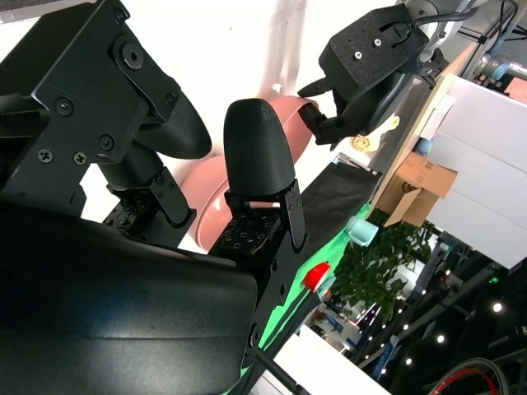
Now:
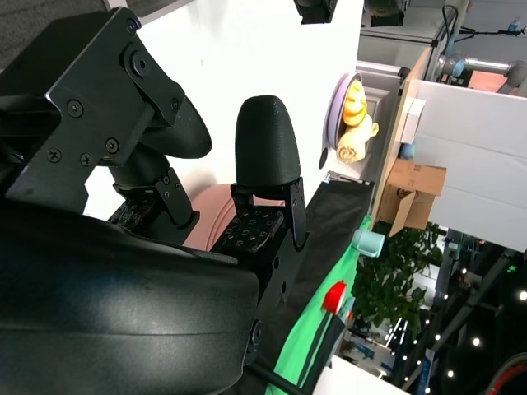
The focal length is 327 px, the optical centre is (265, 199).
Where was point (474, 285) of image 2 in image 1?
[454, 287]
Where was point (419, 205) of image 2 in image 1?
[421, 202]
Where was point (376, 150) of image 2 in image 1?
[392, 139]
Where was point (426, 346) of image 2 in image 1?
[393, 332]
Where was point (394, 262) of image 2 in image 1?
[382, 250]
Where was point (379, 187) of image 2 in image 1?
[386, 176]
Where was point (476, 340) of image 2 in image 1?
[441, 337]
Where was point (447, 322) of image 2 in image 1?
[418, 316]
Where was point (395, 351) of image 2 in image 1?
[363, 331]
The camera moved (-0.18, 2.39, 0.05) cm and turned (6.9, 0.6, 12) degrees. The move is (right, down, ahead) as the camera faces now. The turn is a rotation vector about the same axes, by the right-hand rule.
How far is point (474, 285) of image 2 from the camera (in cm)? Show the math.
In image 1: (454, 287)
Lens distortion: small
Without the rotation = (454, 287) rotated by (-6.9, -0.6, -12) degrees = (474, 287)
Parallax in y = 287 - 285 = 2 px, too small to triangulate
Estimated depth ≈ 468.5 cm
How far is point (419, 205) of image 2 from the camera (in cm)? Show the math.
In image 1: (421, 202)
Lens distortion: small
Without the rotation = (421, 202) rotated by (-6.9, -0.6, -12) degrees = (419, 209)
Parallax in y = 209 - 205 = 4 px, too small to triangulate
Estimated depth ≈ 203.6 cm
